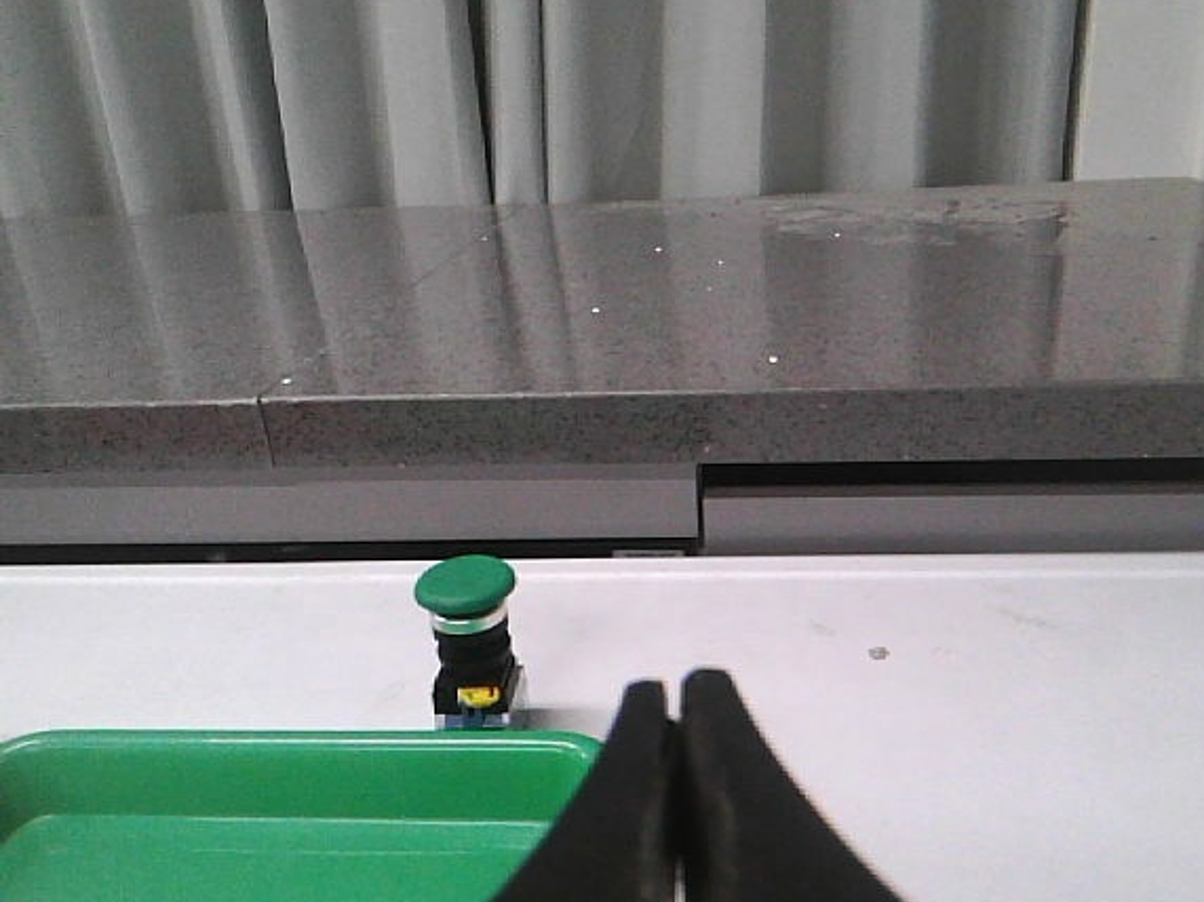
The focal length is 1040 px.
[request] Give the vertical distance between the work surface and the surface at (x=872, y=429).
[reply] 7.5 cm
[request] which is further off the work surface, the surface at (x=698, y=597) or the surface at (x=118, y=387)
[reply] The surface at (x=118, y=387)
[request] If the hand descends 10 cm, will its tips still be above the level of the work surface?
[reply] Yes
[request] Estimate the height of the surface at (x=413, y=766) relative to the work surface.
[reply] 2.1 cm
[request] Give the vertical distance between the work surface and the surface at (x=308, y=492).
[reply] 3.9 cm
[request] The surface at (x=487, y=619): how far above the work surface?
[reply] 6.5 cm
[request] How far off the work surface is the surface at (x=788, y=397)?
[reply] 9.3 cm
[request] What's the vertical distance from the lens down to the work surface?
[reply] 27.4 cm
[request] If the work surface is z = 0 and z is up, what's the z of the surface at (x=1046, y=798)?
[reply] 0.0 cm
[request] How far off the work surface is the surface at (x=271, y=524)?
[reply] 2.0 cm
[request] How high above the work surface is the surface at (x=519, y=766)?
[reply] 2.1 cm
